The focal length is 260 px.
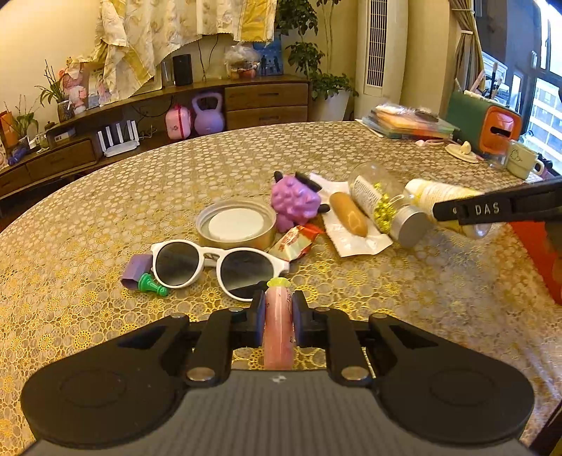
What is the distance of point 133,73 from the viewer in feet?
4.060

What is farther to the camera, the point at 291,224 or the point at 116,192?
the point at 116,192

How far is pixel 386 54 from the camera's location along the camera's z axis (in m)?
1.294

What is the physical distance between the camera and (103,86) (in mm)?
1229

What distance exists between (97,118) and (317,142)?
60.75 inches

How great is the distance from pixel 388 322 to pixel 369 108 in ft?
5.997

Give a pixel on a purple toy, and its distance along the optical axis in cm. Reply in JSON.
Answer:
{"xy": [295, 202], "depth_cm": 25.0}

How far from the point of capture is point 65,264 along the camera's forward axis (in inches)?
9.02

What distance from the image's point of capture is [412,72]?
1415 millimetres

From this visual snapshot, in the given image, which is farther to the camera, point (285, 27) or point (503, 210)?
point (285, 27)

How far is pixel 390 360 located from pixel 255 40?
1.771 m

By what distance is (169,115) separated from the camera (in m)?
1.322

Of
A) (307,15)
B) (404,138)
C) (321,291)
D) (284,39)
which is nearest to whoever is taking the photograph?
(321,291)

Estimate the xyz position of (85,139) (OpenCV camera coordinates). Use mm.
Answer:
(-1144, -560, 1176)

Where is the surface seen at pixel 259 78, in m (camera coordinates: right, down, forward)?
(-0.112, -0.958, 1.417)

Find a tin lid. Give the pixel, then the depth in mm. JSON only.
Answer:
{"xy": [236, 225], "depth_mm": 247}

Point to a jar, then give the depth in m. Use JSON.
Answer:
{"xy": [386, 205], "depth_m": 0.246}

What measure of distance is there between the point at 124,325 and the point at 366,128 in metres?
0.610

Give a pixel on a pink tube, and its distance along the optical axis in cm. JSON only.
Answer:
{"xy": [278, 323], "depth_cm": 12.3}

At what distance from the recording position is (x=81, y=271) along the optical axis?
222mm

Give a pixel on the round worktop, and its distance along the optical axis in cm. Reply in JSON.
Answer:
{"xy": [148, 196], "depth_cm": 33.4}

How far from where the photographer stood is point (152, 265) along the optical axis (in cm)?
21.2
